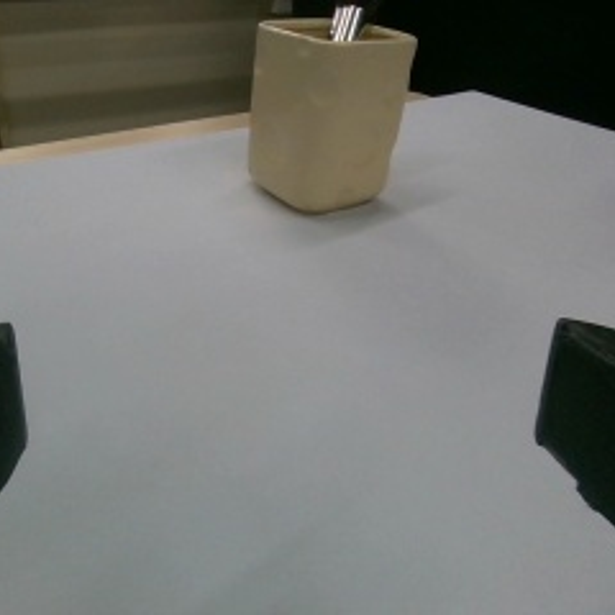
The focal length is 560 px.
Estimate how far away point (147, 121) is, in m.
1.713
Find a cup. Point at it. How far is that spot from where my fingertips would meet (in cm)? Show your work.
Where the fingertips would meet: at (273, 344), depth ≈ 11.4 cm
Cup: at (329, 85), depth ≈ 32.1 cm
Forward = object depth - fingertip depth = 32.1 - 11.4 = 20.7 cm
Right of the fingertips ≈ 5.0 cm
Down from the fingertips ≈ -13.6 cm
Distance = √(forward² + right² + down²) = √(20.7² + 5.0² + (-13.6)²) = 25.3 cm
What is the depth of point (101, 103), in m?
1.589
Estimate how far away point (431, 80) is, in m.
1.129
